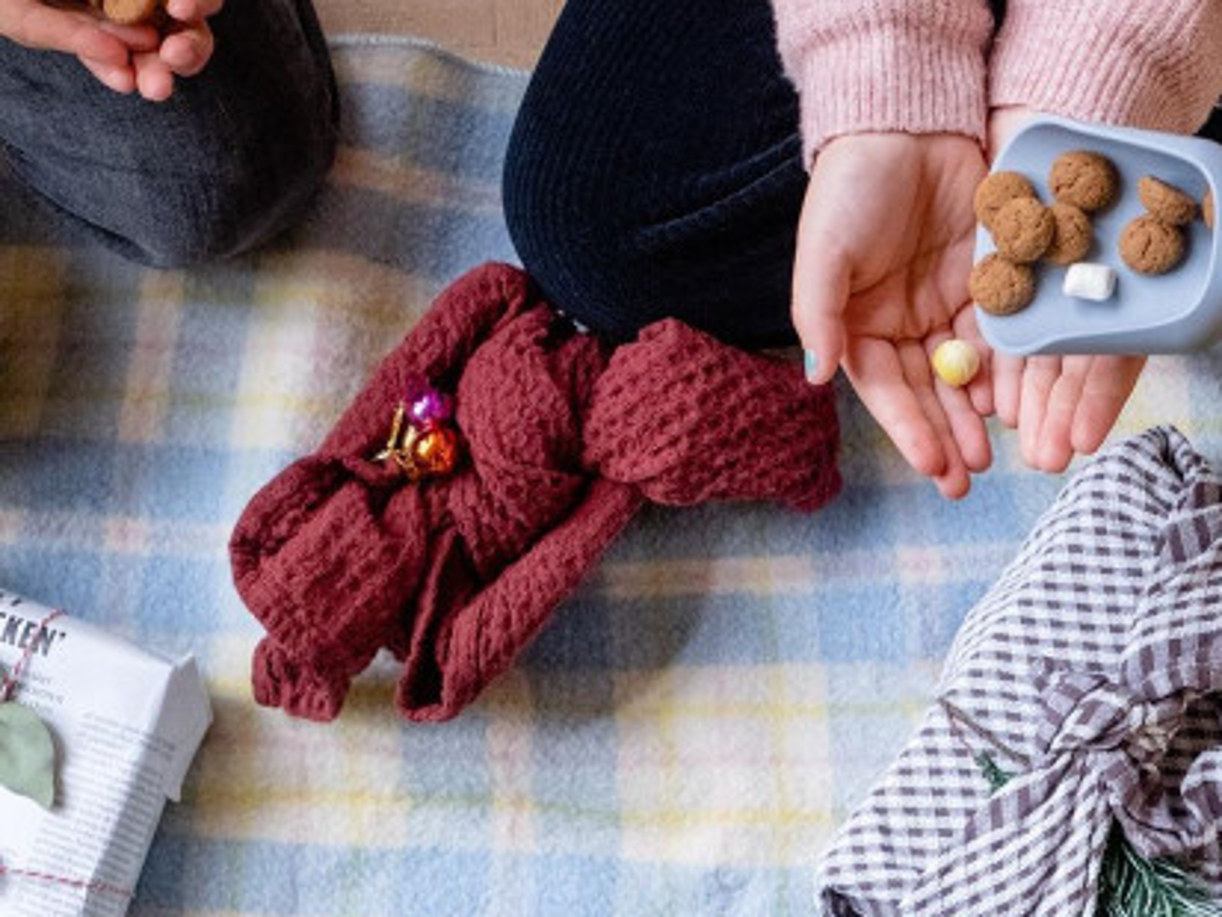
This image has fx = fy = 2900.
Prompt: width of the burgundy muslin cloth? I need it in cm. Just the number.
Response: 11.4

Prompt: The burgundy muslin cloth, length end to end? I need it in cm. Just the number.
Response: 21.6

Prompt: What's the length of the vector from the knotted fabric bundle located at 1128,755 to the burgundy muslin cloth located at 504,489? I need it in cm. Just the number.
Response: 24.8

